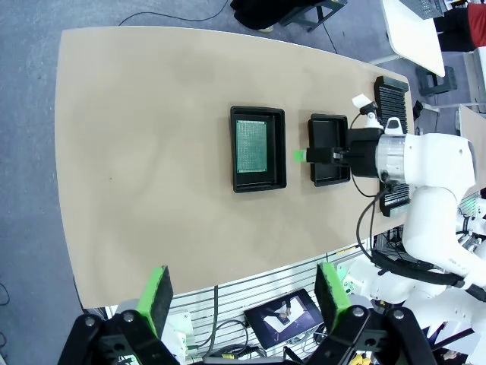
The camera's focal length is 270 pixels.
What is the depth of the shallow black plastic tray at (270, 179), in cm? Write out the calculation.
Real span ≈ 18.8 cm
Opposite edges: (257, 107), (259, 190)
Span in the image = √((259 − 257)² + (190 − 107)²) = 83 px
Distance from the camera = focal length × real span ÷ span in the image = 270 × 18.8 ÷ 83 = 61.2 cm
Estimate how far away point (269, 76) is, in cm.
63.6
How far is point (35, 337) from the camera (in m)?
1.089
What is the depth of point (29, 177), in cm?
106.7
